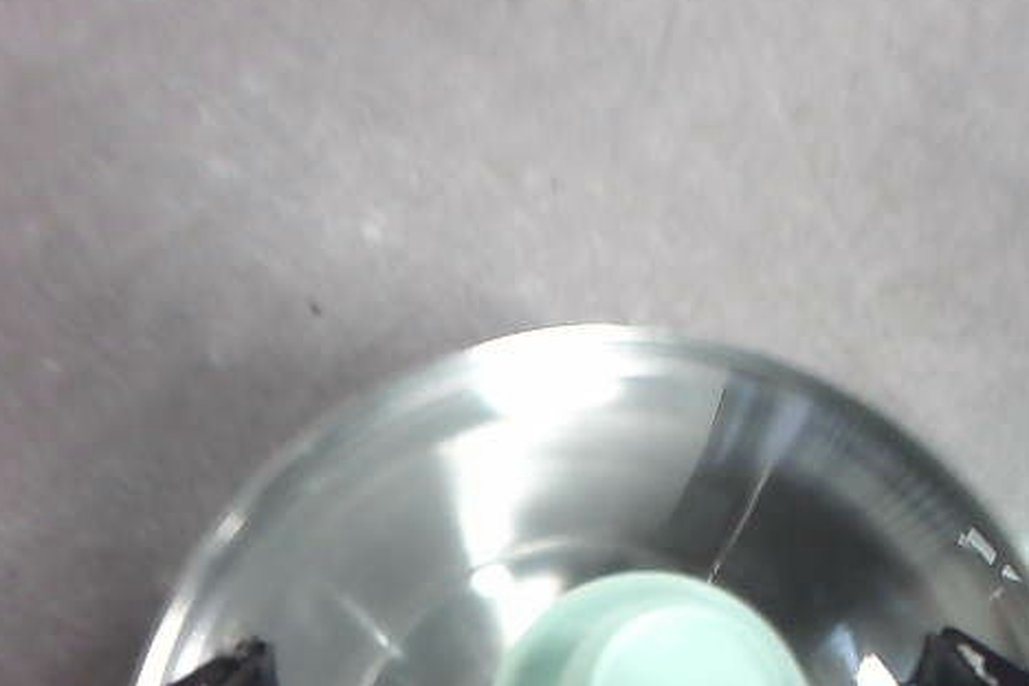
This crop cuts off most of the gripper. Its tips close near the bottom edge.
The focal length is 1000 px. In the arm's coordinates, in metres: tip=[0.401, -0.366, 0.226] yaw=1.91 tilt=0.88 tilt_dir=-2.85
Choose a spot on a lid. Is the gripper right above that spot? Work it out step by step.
Lid: at (548, 462)
Where the gripper would land: (608, 670)
Error right in the picture ~ -0.008 m
Error up in the picture ~ 0.056 m
Picture right, in the arm's axes = (cos(yaw), sin(yaw)) = (cos(1.91), sin(1.91)) = (-0.333, 0.943)
Picture up, in the arm's axes = (-sin(yaw), cos(yaw)) = (-0.943, -0.333)
Move = error right * picture right + error up * picture up = -0.008 * (-0.333, 0.943) + 0.056 * (-0.943, -0.333) = (-0.050, -0.026) m
Target = tip + move = (0.401, -0.366) + (-0.050, -0.026) = (0.351, -0.392) m
Distance to move = sqrt((-0.050)**2 + (-0.026)**2) = 0.056 m
Lined up (within 0.02 m)? 0.056 >= 0.02, so no
